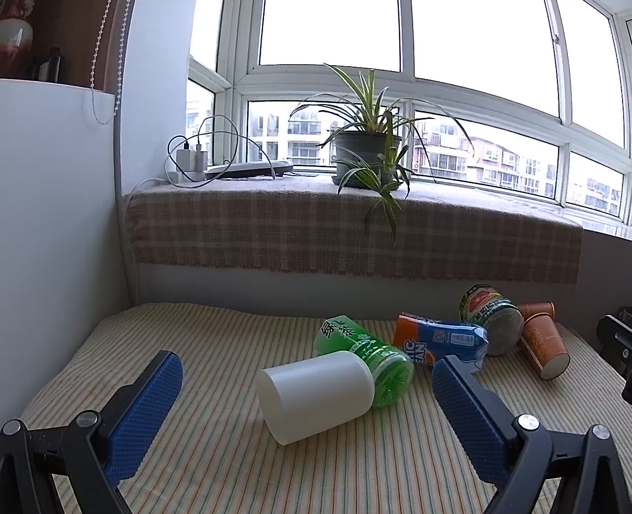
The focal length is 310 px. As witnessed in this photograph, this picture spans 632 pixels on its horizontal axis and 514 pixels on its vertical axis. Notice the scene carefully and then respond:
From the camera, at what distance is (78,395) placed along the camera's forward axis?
0.246m

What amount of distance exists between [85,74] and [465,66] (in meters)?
1.398

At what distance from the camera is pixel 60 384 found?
0.252 meters

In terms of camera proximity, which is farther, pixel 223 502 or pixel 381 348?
pixel 381 348

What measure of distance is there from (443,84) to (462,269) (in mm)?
990

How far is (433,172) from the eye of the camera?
4.053 ft

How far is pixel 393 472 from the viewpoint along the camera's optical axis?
21.8 centimetres

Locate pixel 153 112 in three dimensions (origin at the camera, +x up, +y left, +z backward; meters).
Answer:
(0.321, 0.350, -0.552)

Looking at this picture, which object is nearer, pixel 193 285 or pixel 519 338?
pixel 519 338

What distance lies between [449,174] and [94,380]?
4.551ft

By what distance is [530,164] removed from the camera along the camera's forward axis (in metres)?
1.197

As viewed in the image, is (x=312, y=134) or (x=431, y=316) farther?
(x=312, y=134)

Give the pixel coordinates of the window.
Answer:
(333, 10)

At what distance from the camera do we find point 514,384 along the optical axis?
322 mm

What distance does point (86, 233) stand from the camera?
1.329 feet

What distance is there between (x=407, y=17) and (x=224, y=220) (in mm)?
1226

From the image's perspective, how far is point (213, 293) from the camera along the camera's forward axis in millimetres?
531

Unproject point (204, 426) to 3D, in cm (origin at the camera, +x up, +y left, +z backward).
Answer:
(-16.5, 10.9, -25.4)
